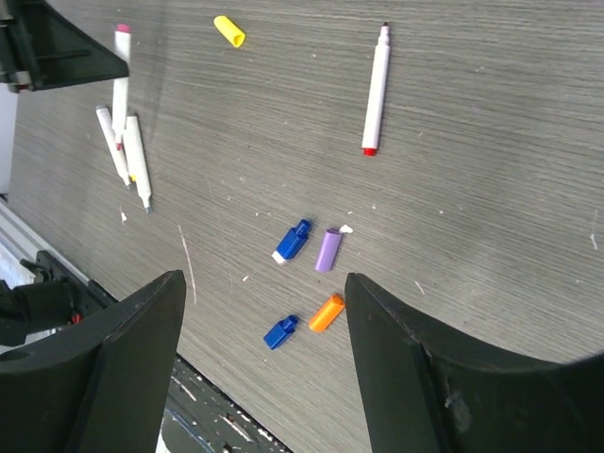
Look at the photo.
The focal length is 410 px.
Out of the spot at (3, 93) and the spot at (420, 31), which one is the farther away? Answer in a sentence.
Of the spot at (3, 93) and the spot at (420, 31), the one farther from the camera is the spot at (3, 93).
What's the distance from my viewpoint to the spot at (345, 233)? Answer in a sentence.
The range from the camera to the spot at (345, 233) is 29.8 centimeters.
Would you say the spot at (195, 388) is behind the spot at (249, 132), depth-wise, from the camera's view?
Yep
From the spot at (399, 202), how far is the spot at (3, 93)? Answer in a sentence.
The real-world distance between the spot at (399, 202) and the spot at (3, 93) is approximately 66.7 centimeters.
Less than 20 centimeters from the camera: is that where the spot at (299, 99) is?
Nope
